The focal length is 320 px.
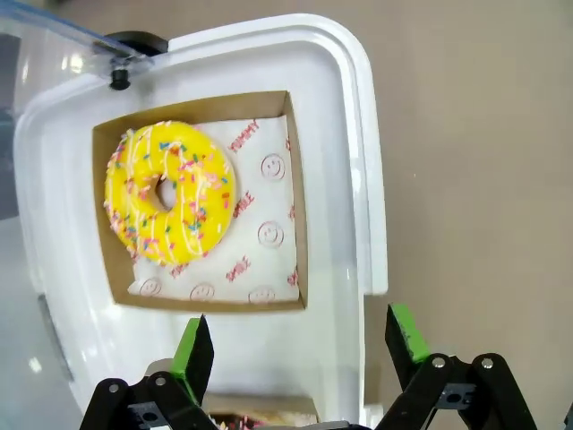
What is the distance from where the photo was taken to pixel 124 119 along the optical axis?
19.1cm

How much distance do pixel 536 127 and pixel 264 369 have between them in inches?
11.25

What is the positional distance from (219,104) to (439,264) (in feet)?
0.606

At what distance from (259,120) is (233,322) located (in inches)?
5.80

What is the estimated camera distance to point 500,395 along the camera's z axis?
0.227ft

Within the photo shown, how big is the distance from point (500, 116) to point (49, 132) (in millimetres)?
373

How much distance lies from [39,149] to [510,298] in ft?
1.407

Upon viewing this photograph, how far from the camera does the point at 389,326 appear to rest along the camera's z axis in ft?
0.417

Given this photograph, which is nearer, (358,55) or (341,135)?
(358,55)

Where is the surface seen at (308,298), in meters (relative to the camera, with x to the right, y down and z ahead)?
(0.016, 0.056, 0.224)

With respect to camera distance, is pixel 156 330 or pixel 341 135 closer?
pixel 341 135

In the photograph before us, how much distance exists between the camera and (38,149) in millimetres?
234

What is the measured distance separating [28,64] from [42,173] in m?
0.124

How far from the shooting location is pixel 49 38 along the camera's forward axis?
22.0 cm

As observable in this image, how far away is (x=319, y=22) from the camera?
174 mm

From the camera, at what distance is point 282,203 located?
8.52 inches

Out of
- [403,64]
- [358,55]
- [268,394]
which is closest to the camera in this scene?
[358,55]

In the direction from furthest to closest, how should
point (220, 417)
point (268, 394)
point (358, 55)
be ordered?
point (268, 394) → point (220, 417) → point (358, 55)

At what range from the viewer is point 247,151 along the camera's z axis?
0.701 ft

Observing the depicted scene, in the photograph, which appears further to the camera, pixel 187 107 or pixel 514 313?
pixel 514 313

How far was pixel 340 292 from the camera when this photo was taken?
0.219 m

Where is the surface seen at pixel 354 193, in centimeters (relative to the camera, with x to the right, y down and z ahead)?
(4.1, -1.6, 19.1)

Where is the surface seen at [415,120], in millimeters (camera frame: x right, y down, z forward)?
(88, -67, 201)
